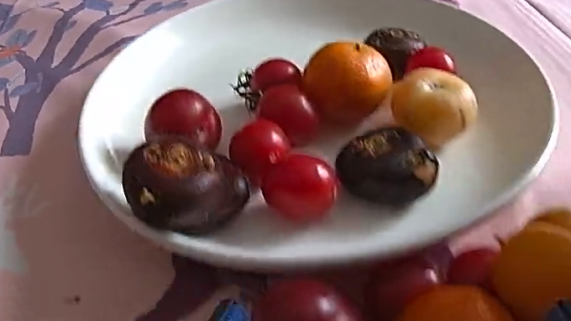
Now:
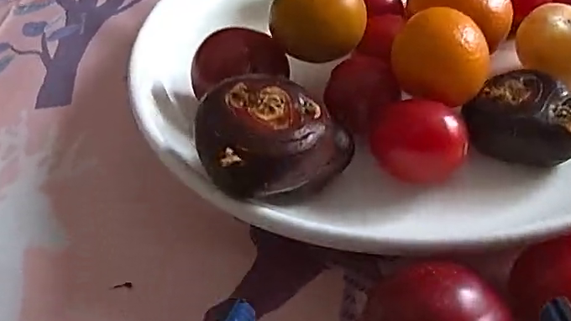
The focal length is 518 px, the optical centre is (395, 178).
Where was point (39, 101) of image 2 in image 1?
[2, 150]
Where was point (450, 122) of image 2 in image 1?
[321, 171]
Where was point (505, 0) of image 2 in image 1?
[383, 69]
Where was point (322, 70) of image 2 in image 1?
[231, 130]
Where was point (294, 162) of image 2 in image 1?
[196, 203]
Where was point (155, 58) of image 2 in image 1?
[99, 118]
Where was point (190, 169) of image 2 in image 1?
[122, 208]
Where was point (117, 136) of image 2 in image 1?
[68, 182]
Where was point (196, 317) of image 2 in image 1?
out of view
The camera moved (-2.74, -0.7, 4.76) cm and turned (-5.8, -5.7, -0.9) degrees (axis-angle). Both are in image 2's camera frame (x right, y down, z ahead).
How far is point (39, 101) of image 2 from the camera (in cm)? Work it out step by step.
Match in image 1: (2, 150)
Lens distortion: too large to triangulate
Depth by eye ~ 23.2 cm
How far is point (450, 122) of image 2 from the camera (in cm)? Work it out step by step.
Match in image 1: (321, 171)
Lens distortion: small
With the camera's turn undone = (321, 171) rotated by (5.8, 5.7, 0.9) degrees = (373, 118)
Shift in x = 373 - 450 = -77 px
Pixels from centre = 373 - 395 = -22 px
Depth = (focal length * move right - pixels from centre * move ahead) / shift = (518 * (-2.74) - (-22) * 4.76) / (-77) = (-1419.32 - (-104.72)) / (-77) = -1314.6 / (-77) = 17.1 cm
